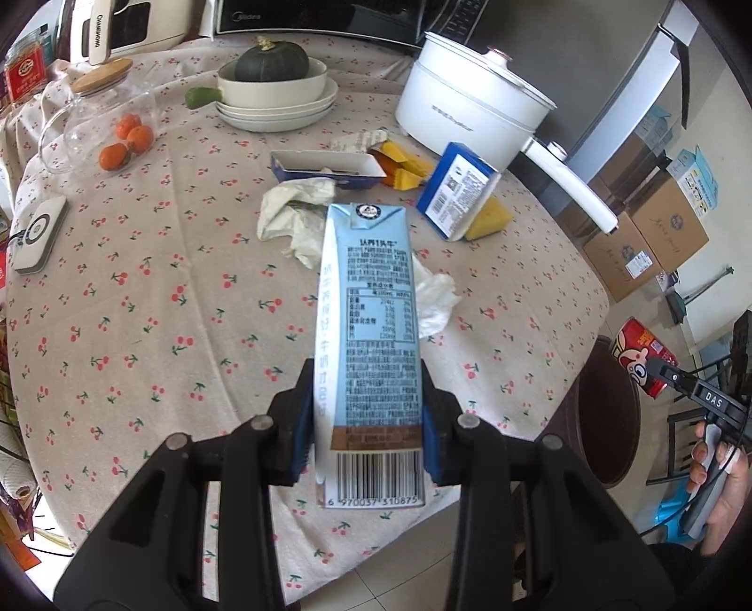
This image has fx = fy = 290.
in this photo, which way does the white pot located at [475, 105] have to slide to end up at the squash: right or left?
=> left
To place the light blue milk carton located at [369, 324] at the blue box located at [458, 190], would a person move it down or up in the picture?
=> up
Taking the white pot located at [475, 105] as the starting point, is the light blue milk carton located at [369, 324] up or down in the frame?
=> down
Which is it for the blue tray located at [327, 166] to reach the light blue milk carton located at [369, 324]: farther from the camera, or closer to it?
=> closer
